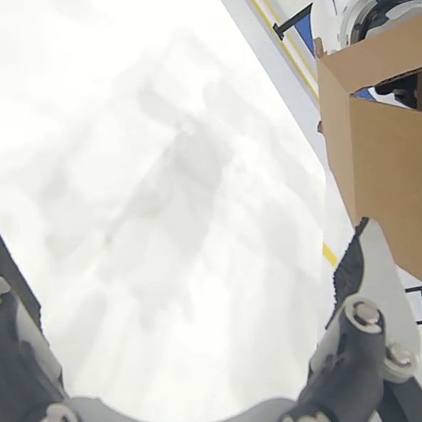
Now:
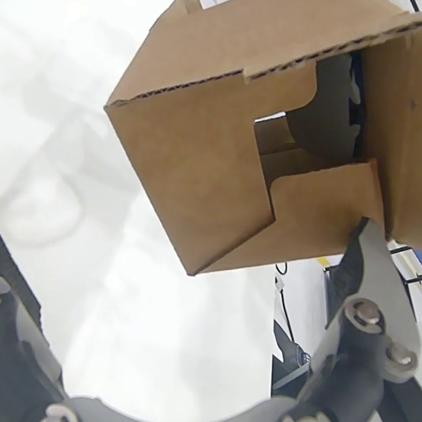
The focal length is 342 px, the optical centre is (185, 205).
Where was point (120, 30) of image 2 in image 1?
[186, 50]
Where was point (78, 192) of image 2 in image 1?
[147, 201]
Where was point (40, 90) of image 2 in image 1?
[118, 103]
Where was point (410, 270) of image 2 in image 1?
out of view
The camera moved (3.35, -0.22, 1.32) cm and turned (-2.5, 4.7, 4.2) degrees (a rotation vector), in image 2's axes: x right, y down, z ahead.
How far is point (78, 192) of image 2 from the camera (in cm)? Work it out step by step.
Match in image 1: (147, 201)
Lens distortion: small
With the camera's turn undone = (147, 201) rotated by (2.5, -4.7, -4.2) degrees = (117, 190)
Parallax in x = 117 - 78 = 39 px
Pixels from centre = 117 - 185 = -68 px
Depth = (focal length × move right - pixels from centre × move ahead) / parallax = (342 × 3.35 - (-68) × 1.32) / 39 = (1145.7 - (-89.76)) / 39 = 1235.46 / 39 = 31.7 cm
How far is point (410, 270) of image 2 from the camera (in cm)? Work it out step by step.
Match in image 1: out of view, so can't triangulate
Depth by eye ≈ 359.7 cm
